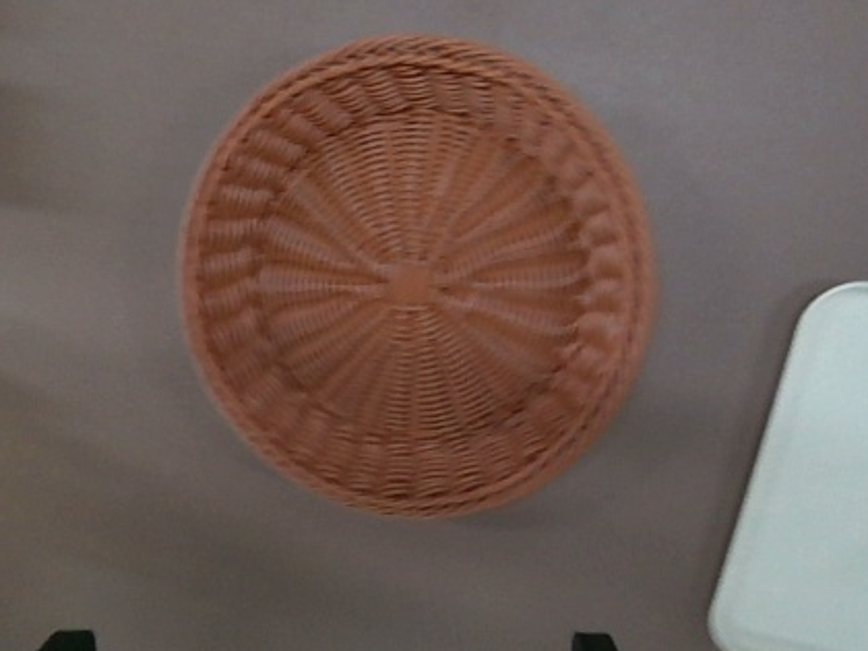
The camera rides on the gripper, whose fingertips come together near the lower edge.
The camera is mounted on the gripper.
Operator: How much should the hand move in the plane normal to the approach direction to point right at the basket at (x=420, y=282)? Answer in m.
Robot: 0.027 right / 0.059 up
Operator: Moving forward 0.2 m along where it's aimed, does the hand stay short of the basket?
Robot: yep
